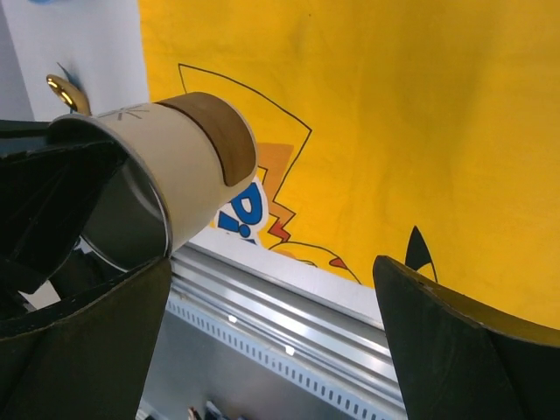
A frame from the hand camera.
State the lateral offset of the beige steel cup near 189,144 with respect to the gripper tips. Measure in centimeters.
About 3.6 cm left, I think.
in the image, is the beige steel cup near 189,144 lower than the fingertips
No.
